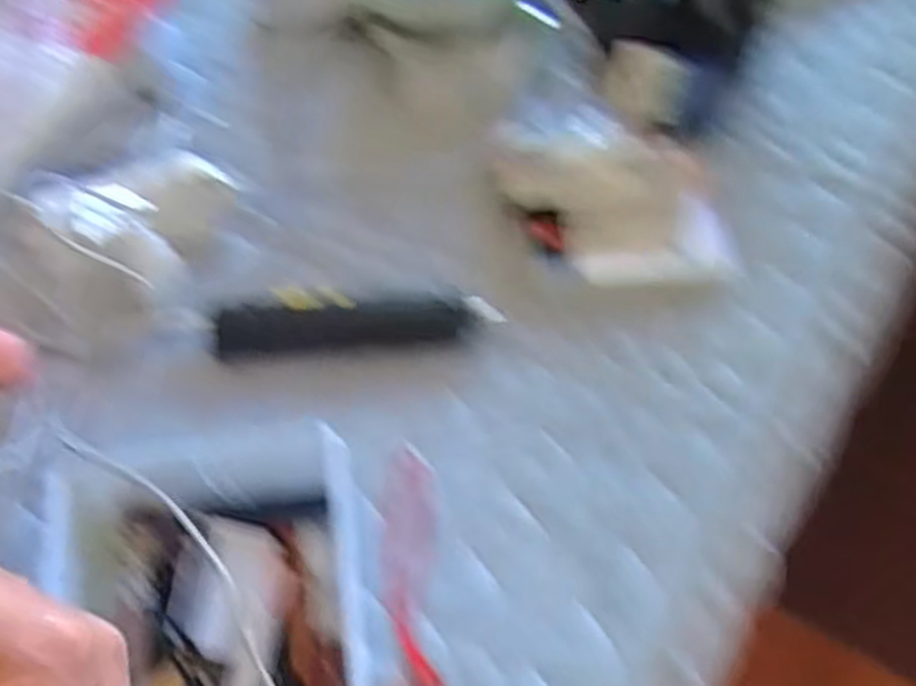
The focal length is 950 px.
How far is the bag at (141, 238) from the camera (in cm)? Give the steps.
Opposite edges: (15, 201), (237, 201)
Physical size ≈ 14.2 cm
Apparent size = 237 − 15 = 222 px
Distance = focal length × physical size ÷ apparent size = 950 × 14.2 ÷ 222 = 60.8 cm
